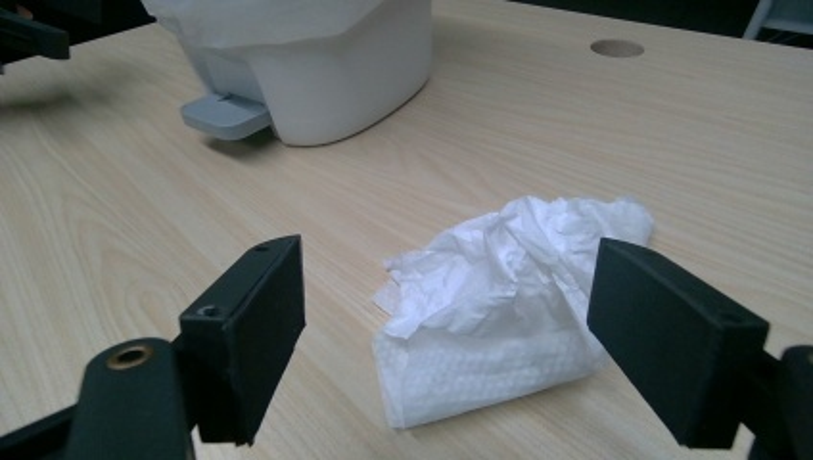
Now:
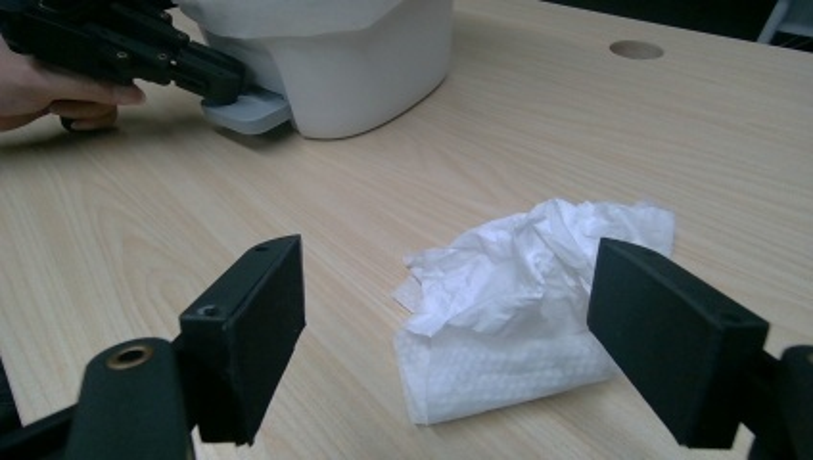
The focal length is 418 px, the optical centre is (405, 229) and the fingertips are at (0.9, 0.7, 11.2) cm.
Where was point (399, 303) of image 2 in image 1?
[378, 307]
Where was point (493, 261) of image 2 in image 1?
[469, 261]
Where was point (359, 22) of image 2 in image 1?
[334, 28]
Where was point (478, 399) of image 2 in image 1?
[455, 401]
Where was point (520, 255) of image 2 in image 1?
[492, 253]
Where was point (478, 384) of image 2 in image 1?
[455, 385]
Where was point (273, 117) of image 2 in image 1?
[252, 123]
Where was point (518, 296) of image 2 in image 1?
[491, 294]
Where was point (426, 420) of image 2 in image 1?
[403, 424]
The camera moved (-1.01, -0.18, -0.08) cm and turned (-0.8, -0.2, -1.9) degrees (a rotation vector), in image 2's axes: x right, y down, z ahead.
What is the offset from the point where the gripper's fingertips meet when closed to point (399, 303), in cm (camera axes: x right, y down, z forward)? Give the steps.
Same point in image 1: (378, 307)
Lens distortion: small
Without the rotation = (378, 307) rotated by (0.8, 0.2, 1.9) degrees = (377, 300)
Parallax in x = 377 - 399 = -22 px
Pixels from centre = 377 - 405 = -28 px
Depth = (focal length * move right - pixels from centre * move ahead) / parallax = (418 * (-1.01) - (-28) * (-0.08)) / (-22) = (-422.18 - 2.24) / (-22) = -424.42 / (-22) = 19.3 cm
Right of the camera = (x - centre x) * depth / focal length = (399 - 405) * 19.3 / 418 = -0.3 cm
Down from the camera = (y - centre y) * depth / focal length = (303 - 229) * 19.3 / 418 = 3.4 cm
Offset = (right, down, depth) - fingertips = (-0.3, 3.4, 19.3) - (0.9, 0.7, 11.2) = (-1.2, 2.7, 8.1) cm
Would closing now pinch that exact spot? no
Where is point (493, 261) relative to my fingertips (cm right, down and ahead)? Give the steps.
Same point in image 1: (469, 261)
Lens distortion: small
Without the rotation = (469, 261) rotated by (0.8, 0.2, 1.9) degrees = (469, 257)
Parallax in x = 469 - 493 = -24 px
Pixels from centre = 469 - 405 = 64 px
Depth = (focal length * move right - pixels from centre * move ahead) / parallax = (418 * (-1.01) - 64 * (-0.08)) / (-24) = (-422.18 - (-5.12)) / (-24) = -417.06 / (-24) = 17.4 cm
Right of the camera = (x - centre x) * depth / focal length = (493 - 405) * 17.4 / 418 = 3.7 cm
Down from the camera = (y - centre y) * depth / focal length = (261 - 229) * 17.4 / 418 = 1.3 cm
Offset = (right, down, depth) - fingertips = (3.7, 1.3, 17.4) - (0.9, 0.7, 11.2) = (2.8, 0.6, 6.2) cm
Would closing now pinch that exact spot? no
